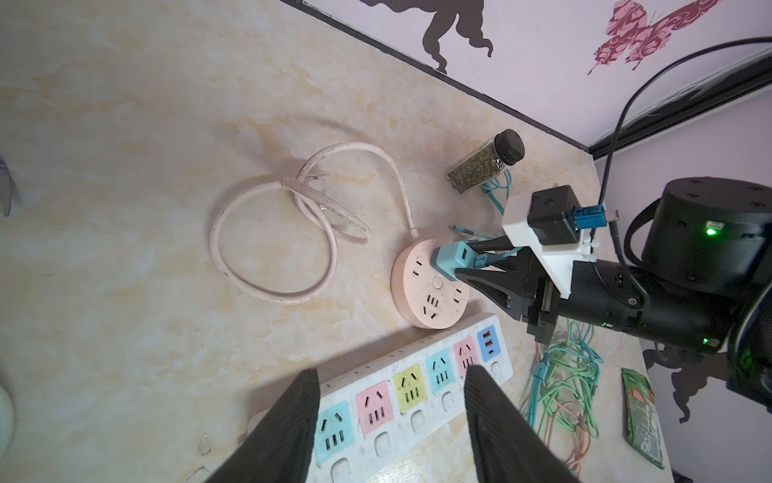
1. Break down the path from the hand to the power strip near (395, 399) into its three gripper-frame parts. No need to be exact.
You'd move 7 mm to the right, 172 mm down and 106 mm forward.
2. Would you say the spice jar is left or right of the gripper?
Right, that's it.
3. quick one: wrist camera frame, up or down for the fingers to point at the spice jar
Up from the camera's view.
